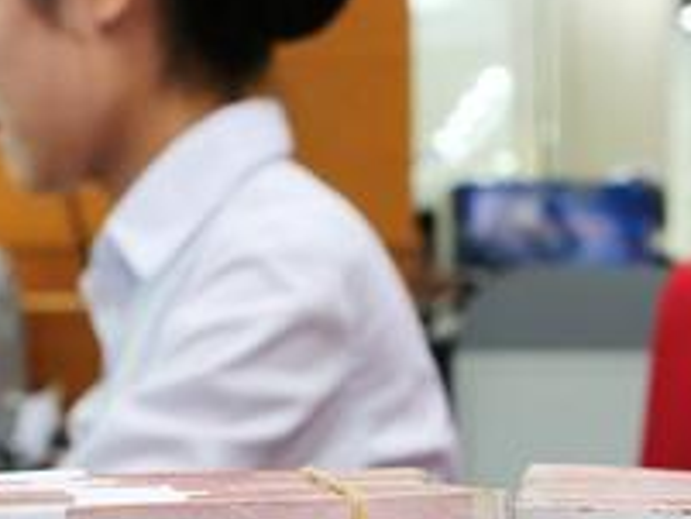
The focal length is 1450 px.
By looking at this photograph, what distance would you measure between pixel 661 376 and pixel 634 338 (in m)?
1.57

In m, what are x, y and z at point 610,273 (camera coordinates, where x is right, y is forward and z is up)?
(0.54, 2.99, -0.03)

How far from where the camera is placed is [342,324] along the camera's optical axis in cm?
112

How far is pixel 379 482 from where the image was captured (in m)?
0.48

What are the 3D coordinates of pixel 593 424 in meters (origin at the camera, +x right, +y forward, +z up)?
(0.50, 2.95, -0.34)

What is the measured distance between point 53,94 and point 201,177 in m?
0.15

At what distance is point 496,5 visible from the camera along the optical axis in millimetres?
6800

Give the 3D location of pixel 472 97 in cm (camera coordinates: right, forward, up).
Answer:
(54, 638, 69)

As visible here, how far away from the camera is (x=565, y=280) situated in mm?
2987

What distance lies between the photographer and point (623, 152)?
695cm

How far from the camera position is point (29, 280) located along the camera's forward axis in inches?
127

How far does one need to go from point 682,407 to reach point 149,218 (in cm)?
52

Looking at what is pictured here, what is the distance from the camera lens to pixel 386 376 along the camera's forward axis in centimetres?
119

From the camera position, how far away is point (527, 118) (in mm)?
6719

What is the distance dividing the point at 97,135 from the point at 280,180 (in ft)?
0.58

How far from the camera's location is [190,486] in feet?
1.55
